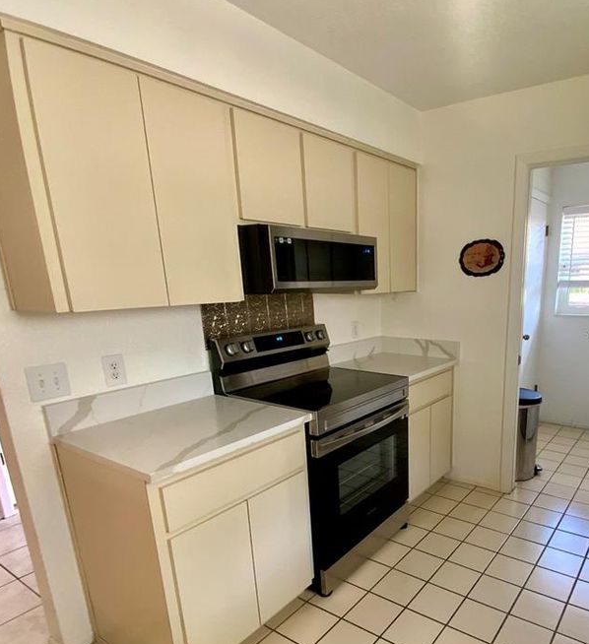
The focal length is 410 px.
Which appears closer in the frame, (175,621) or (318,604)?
(175,621)

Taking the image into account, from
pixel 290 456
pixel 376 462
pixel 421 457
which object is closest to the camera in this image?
pixel 290 456

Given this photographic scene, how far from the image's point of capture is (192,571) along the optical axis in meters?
1.34

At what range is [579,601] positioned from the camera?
1735 millimetres

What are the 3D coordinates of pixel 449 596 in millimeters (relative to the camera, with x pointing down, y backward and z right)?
(1253, -1821, 708)

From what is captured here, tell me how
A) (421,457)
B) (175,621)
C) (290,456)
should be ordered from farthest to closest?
1. (421,457)
2. (290,456)
3. (175,621)

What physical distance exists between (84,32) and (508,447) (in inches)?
117

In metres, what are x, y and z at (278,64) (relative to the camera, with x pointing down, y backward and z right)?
(-1.11, -1.81, -0.07)

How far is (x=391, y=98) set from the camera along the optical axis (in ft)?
8.09

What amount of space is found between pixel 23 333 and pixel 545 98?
2826 millimetres

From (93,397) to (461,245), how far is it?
2.30 metres

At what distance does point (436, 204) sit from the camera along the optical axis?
275 centimetres

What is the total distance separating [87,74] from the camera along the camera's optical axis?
1304 millimetres

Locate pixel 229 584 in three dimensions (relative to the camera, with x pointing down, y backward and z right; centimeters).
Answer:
(94, -144, -23)

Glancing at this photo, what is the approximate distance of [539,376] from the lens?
12.5 feet

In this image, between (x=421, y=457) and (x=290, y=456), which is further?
(x=421, y=457)

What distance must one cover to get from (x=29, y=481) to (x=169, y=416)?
53cm

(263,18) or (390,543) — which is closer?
(263,18)

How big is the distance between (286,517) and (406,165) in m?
2.23

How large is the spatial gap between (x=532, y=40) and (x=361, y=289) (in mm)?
1366

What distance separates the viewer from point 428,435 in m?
2.52

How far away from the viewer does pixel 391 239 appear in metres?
2.60

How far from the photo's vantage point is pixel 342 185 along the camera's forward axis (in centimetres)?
224
